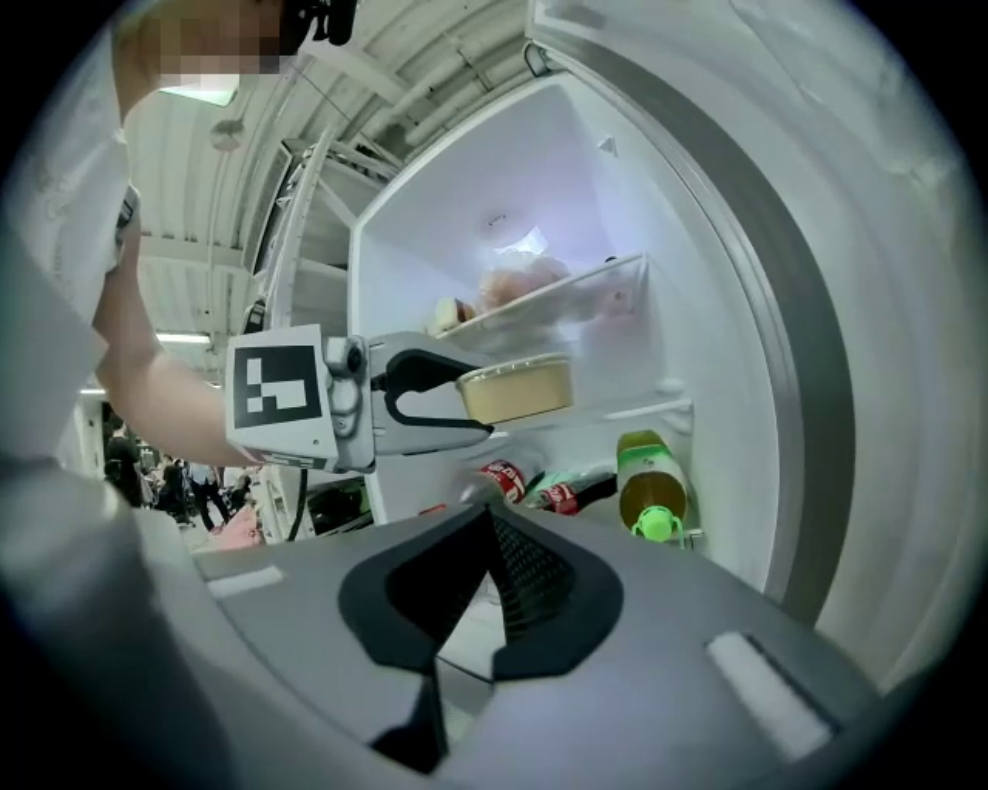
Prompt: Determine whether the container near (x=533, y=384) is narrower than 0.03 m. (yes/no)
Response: no

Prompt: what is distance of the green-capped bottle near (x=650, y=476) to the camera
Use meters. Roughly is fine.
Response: 0.25 m

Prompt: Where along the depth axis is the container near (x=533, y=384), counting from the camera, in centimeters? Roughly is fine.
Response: 19 cm

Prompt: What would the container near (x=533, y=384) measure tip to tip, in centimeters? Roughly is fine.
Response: 10 cm

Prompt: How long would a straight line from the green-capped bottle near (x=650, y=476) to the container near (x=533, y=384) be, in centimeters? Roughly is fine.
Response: 20 cm

